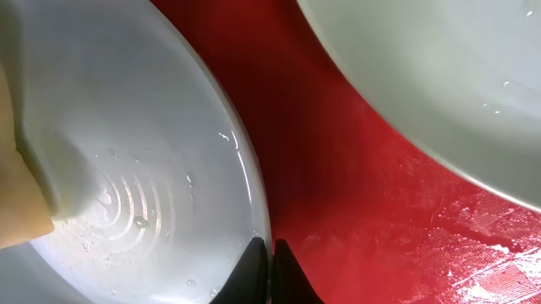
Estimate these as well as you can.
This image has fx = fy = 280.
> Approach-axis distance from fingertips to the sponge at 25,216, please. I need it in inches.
About 1.4 inches along the axis.
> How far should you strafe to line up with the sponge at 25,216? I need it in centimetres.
12.0 centimetres left, more or less.
